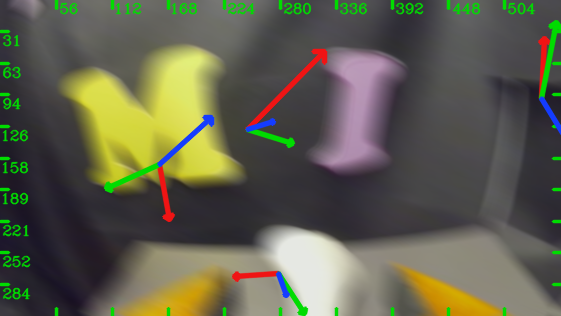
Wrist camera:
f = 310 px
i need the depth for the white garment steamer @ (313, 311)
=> 236 millimeters
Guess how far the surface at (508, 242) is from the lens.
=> 592 millimeters
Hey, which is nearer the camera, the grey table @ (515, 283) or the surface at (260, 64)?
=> the grey table @ (515, 283)
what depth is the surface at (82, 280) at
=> 296 millimeters
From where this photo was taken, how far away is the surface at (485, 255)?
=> 332 millimeters
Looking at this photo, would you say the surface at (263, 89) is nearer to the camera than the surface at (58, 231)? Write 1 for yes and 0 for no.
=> 0
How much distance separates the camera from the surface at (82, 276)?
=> 297 millimeters
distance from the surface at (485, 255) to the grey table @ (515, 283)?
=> 72 millimeters
